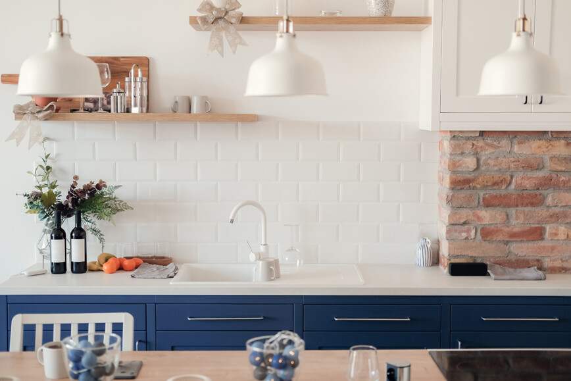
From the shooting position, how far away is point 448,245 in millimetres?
3305

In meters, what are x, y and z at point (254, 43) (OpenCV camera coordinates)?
(-0.17, -0.81, 3.49)

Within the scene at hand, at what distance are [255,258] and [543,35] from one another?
1.78m

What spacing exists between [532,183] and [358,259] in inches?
39.4

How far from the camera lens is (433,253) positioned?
351 centimetres

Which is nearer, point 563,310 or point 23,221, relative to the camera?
point 563,310

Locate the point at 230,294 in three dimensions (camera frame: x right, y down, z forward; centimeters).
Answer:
(-26, 49, 300)

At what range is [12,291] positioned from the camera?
9.78 ft

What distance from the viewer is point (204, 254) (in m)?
3.56

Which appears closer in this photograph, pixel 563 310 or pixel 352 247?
pixel 563 310

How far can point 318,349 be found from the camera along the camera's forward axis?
3020 mm

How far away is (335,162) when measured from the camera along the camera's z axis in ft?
11.6

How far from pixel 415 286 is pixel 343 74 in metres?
1.24

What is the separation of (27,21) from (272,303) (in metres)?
2.03

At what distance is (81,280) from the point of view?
312 centimetres

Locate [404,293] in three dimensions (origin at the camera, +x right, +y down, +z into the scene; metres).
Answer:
(0.56, 0.48, 3.00)

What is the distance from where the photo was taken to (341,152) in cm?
352

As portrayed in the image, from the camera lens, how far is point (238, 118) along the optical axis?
3.29 m

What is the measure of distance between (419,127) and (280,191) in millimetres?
842

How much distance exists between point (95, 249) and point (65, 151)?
1.86 feet
